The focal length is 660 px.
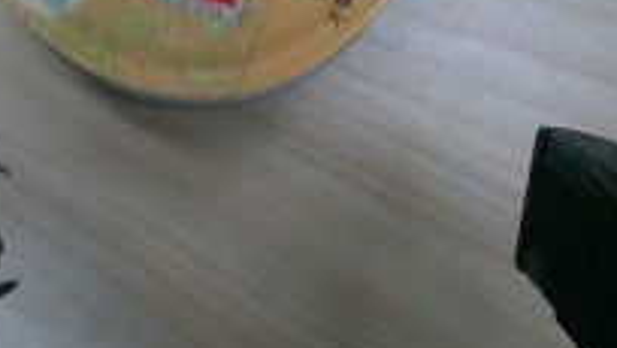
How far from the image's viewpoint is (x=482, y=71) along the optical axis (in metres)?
0.126

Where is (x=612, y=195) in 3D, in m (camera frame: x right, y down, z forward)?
(0.034, 0.002, 0.080)

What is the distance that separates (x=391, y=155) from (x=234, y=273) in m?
0.037

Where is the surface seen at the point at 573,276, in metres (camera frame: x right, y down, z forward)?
(0.032, 0.012, 0.088)

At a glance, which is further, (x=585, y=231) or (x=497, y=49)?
(x=497, y=49)

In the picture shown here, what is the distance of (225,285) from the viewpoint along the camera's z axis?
0.124 meters

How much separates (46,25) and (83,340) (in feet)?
0.203

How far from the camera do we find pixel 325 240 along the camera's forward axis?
0.126 metres

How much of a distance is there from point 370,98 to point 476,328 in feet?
0.158

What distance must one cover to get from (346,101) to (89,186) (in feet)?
0.164

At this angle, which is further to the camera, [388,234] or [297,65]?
[388,234]

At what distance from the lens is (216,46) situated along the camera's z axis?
0.310 ft

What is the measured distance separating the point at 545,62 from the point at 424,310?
51 mm

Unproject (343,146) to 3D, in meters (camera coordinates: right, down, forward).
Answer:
(0.006, -0.005, 0.124)

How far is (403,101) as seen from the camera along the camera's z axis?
0.408 ft

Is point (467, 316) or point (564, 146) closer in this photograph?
point (564, 146)

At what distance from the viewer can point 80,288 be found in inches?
4.74

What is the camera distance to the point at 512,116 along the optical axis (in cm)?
12.8

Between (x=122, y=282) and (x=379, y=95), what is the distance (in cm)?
5.9

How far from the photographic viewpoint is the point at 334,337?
0.423 feet

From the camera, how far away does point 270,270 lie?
125mm
